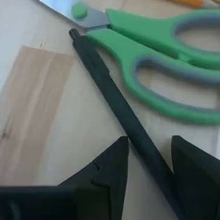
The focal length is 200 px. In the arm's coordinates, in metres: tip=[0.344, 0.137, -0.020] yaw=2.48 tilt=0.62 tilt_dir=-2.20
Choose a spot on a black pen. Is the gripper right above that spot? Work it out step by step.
Black pen: at (118, 104)
Going straight down, the gripper lands at: (149, 144)
Error right in the picture ≈ -0.017 m
Error up in the picture ≈ 0.021 m
Picture right, in the arm's axes = (cos(yaw), sin(yaw)) = (cos(2.48), sin(2.48)) = (-0.789, 0.614)
Picture up, in the arm's axes = (-sin(yaw), cos(yaw)) = (-0.614, -0.789)
Move = error right × picture right + error up × picture up = -0.017 × (-0.789, 0.614) + 0.021 × (-0.614, -0.789) = (0.001, -0.027) m
New position = tip + move = (0.344, 0.137) + (0.001, -0.027) = (0.345, 0.110) m
Length of the move = √(0.001² + (-0.027)²) = 0.027 m
Lined up (within 0.02 m)? 0.027 ≥ 0.02, so no
